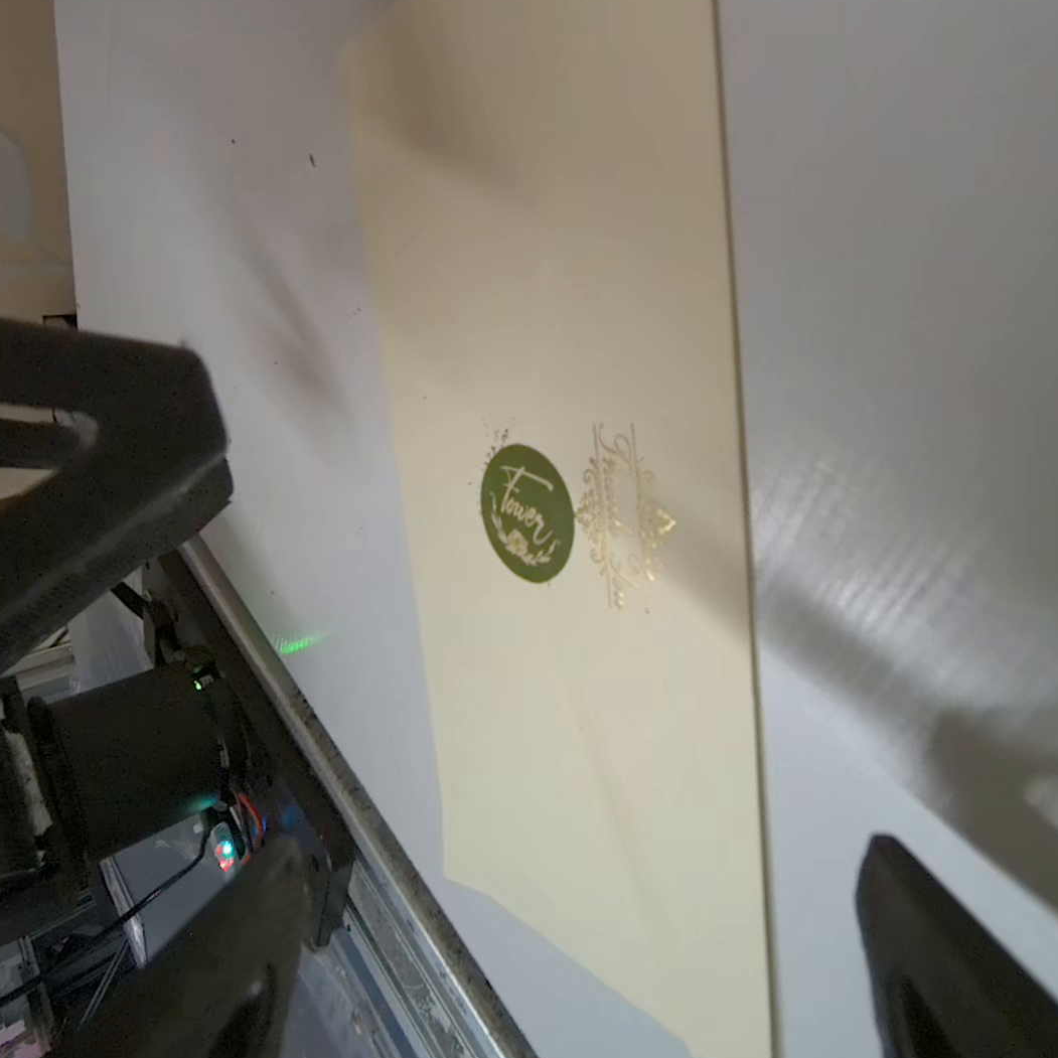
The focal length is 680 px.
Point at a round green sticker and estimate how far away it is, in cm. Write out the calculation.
Location: (525, 494)
Edge pixels: (527, 447), (527, 580)
Span in the image = 580 - 447 = 133 px
True span ~ 3.0 cm
Distance from the camera = focal length * true span / span in the image = 680 * 3.0 / 133 = 15.3 cm
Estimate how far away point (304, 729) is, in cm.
27.0
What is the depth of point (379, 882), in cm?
24.2
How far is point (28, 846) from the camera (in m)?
0.258
